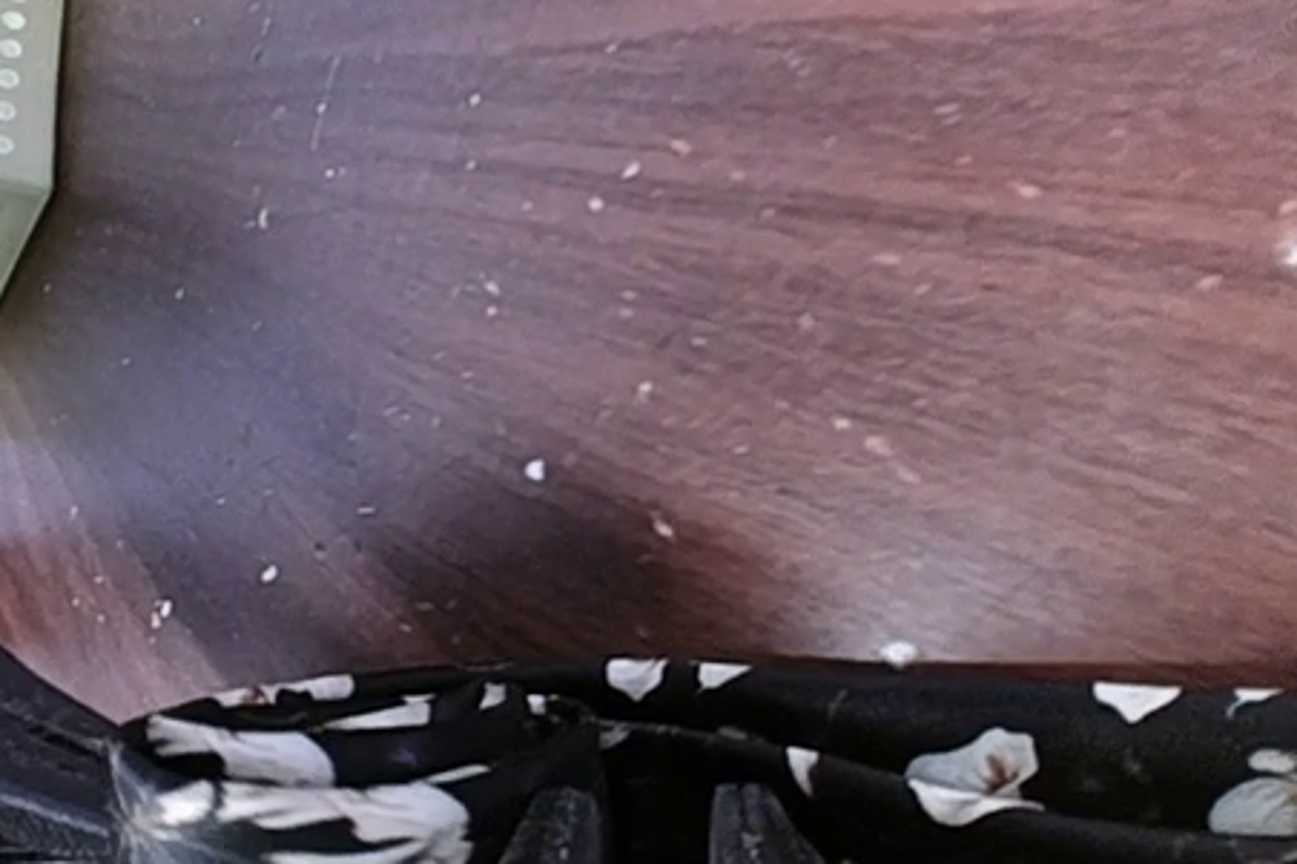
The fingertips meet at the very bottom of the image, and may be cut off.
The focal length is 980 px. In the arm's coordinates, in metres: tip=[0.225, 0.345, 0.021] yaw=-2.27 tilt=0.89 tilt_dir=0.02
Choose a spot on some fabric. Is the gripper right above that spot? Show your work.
Fabric: at (770, 779)
Spot straight below the gripper: (680, 821)
Offset right in the picture ~ 0.010 m
Offset up in the picture ~ 0.006 m
Picture right, in the arm's axes = (cos(yaw), sin(yaw)) = (cos(-2.27), sin(-2.27)) = (-0.644, -0.765)
Picture up, in the arm's axes = (-sin(yaw), cos(yaw)) = (0.765, -0.644)
Move = offset right * picture right + offset up * picture up = 0.010 * (-0.644, -0.765) + 0.006 * (0.765, -0.644) = (-0.002, -0.012) m
New position = tip + move = (0.225, 0.345) + (-0.002, -0.012) = (0.223, 0.333) m
Length of the move = sqrt((-0.002)**2 + (-0.012)**2) = 0.012 m
Lined up (within 0.02 m)? 0.012 < 0.02, so yes
